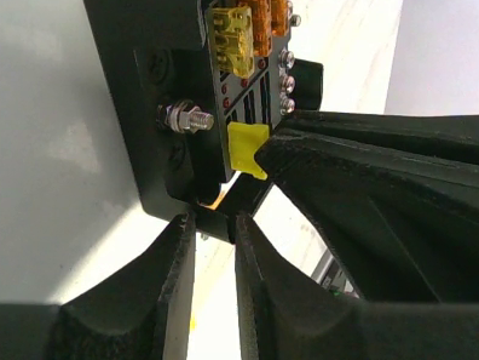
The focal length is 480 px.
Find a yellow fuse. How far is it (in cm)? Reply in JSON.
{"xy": [234, 44], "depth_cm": 12.5}
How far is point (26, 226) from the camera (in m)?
0.114
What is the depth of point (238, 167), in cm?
15.1
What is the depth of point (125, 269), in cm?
9.8
